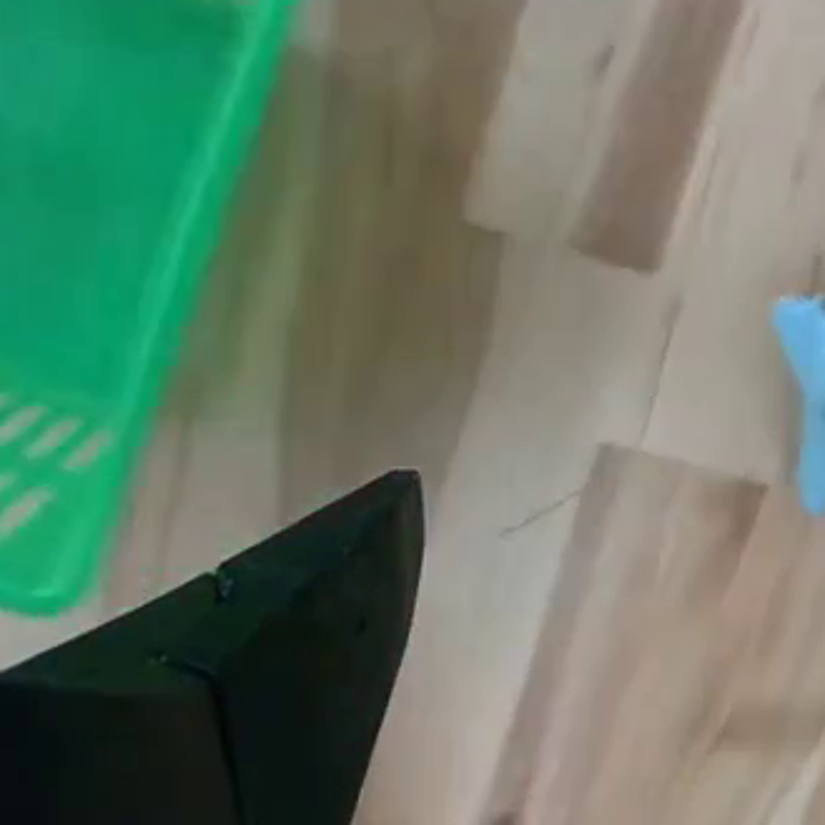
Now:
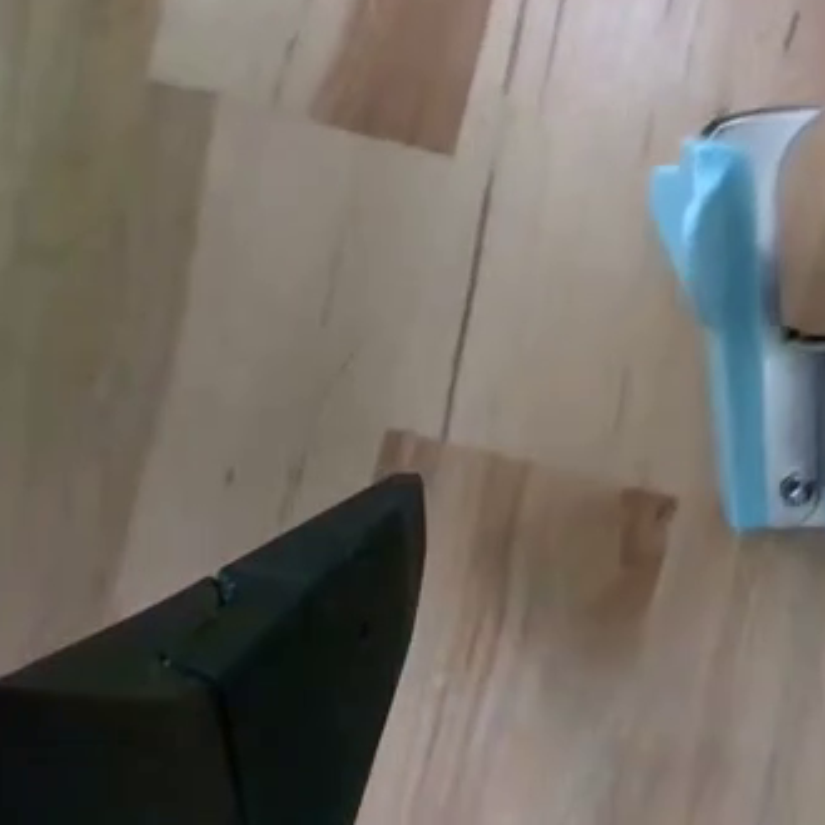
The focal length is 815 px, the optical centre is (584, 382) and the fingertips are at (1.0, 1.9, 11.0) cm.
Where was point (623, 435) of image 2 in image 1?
[741, 448]
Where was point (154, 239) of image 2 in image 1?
[464, 322]
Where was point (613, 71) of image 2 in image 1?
[757, 232]
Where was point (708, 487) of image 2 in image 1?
[788, 480]
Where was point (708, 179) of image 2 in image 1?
out of view
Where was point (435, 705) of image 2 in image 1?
[608, 611]
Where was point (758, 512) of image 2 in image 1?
[821, 505]
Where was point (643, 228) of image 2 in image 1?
[769, 333]
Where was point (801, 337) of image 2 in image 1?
out of view
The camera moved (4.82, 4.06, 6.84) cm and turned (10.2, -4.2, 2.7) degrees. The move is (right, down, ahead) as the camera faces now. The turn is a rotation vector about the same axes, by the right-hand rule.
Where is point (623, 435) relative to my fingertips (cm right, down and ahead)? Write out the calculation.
Match in image 1: (741, 448)
Lens distortion: small
Corrected for the turn = (741, 448) rotated by (-10.2, 4.2, -2.7) degrees = (817, 591)
Shift in x = 817 − 623 = 194 px
Pixels from centre = 817 − 584 = 233 px
Depth = (focal length × move right − pixels from centre × move ahead) ÷ shift = (815 × 4.82 − 233 × 6.84) ÷ 194 = (3928.3 − 1593.72) ÷ 194 = 2334.58 ÷ 194 = 12.0 cm
Right of the camera = (x − centre x) × depth ÷ focal length = (623 − 584) × 12.0 ÷ 815 = 0.6 cm
Down from the camera = (y − centre y) × depth ÷ focal length = (435 − 382) × 12.0 ÷ 815 = 0.8 cm
From the fingertips = (right, down, depth) − fingertips = (0.6, 0.8, 12.0) − (1.0, 1.9, 11.0) = (-0.4, -1.1, 1.0) cm
Is that point where the fingertips would close? maybe
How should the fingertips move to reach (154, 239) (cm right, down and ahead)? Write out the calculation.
Match in image 1: (464, 322)
Lens distortion: small
Corrected for the turn = (464, 322) rotated by (-10.2, 4.2, -2.7) degrees = (525, 472)
Shift in x = 525 − 154 = 371 px
Pixels from centre = 525 − 584 = -59 px
Depth = (focal length × move right − pixels from centre × move ahead) ÷ shift = (815 × 4.82 − (-59) × 6.84) ÷ 371 = (3928.3 − (-403.56)) ÷ 371 = 4331.86 ÷ 371 = 11.7 cm
Right of the camera = (x − centre x) × depth ÷ focal length = (154 − 584) × 11.7 ÷ 815 = -6.2 cm
Down from the camera = (y − centre y) × depth ÷ focal length = (239 − 382) × 11.7 ÷ 815 = -2.1 cm
From the fingertips = (right, down, depth) − fingertips = (-6.2, -2.1, 11.7) − (1.0, 1.9, 11.0) = (-7.2, -4.0, 0.7) cm
Is that point where the fingertips would close? no
